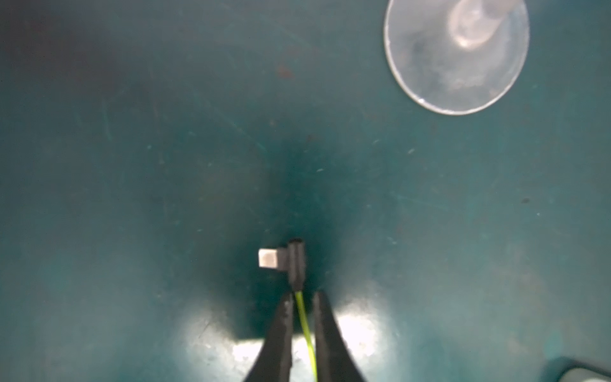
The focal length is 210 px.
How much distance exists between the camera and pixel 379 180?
0.332 feet

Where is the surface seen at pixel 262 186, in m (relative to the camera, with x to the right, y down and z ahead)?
(-0.018, 0.001, 0.098)

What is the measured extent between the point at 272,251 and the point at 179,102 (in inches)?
2.95

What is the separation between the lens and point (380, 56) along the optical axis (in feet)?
0.325

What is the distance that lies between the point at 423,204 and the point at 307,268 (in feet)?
0.205

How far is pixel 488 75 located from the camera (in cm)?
10.1

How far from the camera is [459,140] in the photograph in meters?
0.103

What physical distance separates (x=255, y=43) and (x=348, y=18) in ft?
0.145

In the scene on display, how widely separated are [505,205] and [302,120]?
10.8 centimetres

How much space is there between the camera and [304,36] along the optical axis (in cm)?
9.7

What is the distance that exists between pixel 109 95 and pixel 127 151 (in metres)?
0.023

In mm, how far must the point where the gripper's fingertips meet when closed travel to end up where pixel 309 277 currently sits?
12

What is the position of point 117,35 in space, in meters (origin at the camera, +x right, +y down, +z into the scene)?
(-0.079, -0.060, 0.091)

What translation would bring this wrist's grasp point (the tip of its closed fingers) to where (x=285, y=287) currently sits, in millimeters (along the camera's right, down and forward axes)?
(-8, -5, 5)

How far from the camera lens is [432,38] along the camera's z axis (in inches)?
3.85

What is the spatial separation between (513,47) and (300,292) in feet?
0.488

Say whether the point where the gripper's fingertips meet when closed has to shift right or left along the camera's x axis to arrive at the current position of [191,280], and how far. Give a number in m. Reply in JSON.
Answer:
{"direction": "left", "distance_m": 0.050}

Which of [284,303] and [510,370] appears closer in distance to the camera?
[284,303]

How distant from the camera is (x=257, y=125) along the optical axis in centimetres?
9.7

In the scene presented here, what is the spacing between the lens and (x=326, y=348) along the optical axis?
67mm

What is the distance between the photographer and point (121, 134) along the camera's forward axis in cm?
9.3

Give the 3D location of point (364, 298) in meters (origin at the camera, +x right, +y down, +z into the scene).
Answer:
(0.030, 0.051, 0.103)

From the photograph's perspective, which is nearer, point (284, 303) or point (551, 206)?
point (284, 303)

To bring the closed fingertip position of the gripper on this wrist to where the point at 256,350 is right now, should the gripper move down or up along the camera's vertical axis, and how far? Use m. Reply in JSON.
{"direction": "down", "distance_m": 0.022}
